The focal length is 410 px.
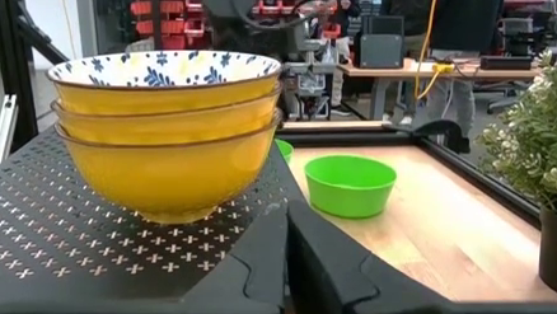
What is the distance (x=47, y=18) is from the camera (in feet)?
13.98

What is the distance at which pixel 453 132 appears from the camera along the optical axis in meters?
0.86

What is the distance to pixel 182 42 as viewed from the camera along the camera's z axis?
3.20 m

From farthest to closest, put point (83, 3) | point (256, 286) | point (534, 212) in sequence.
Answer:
1. point (83, 3)
2. point (534, 212)
3. point (256, 286)

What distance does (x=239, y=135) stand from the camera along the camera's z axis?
189 mm

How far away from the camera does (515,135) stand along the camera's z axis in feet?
1.27

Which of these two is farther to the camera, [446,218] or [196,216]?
[446,218]

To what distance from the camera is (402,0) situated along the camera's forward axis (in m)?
3.01

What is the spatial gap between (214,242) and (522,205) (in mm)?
517

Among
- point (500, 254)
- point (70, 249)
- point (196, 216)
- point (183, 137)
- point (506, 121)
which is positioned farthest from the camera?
point (500, 254)

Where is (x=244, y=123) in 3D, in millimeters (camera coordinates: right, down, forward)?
(-16, -15, 188)

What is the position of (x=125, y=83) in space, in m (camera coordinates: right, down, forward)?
(-0.098, -0.047, 0.254)

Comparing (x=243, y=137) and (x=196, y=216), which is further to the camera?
(x=196, y=216)

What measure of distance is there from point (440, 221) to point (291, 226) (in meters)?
0.51

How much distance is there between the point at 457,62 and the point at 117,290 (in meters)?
3.21

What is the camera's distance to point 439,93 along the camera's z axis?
3105 mm

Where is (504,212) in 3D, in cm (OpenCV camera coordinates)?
(30.2, 7.5, 58.6)

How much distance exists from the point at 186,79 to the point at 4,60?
0.63 m

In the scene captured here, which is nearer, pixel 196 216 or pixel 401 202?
pixel 196 216

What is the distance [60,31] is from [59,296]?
16.381ft

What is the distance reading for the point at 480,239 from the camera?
51.4 centimetres

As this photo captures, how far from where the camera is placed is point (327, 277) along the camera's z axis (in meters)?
0.07

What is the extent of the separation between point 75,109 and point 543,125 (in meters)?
0.36
